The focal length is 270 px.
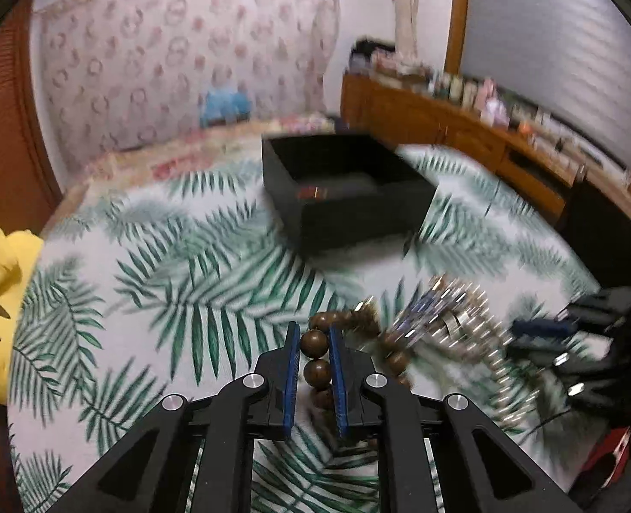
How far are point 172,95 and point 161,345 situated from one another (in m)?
1.999

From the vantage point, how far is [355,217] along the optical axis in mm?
202

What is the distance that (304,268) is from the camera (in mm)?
207

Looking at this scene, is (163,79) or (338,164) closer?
(338,164)

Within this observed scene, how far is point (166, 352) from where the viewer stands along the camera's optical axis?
5.79 inches

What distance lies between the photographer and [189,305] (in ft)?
0.573

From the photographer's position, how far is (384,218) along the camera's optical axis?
215 millimetres

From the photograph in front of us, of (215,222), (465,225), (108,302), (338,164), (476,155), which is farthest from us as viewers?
(476,155)

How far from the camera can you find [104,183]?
2.724 feet

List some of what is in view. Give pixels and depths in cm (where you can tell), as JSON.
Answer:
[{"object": "brown wooden bead bracelet", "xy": [315, 344]}, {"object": "wooden sideboard", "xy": [465, 130], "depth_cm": 109.8}]

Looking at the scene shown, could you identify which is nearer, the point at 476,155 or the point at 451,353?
the point at 451,353

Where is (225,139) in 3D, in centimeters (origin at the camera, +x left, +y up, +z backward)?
(42.8, 56.4, -113.1)

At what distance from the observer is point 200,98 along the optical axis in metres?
1.560

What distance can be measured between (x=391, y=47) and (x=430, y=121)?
35.76 inches

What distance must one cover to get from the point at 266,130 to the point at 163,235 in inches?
45.86

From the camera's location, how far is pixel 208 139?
1126 millimetres

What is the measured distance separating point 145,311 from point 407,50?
2.251 meters

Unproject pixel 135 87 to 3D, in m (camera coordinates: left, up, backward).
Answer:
(1.257, 1.200, -1.243)
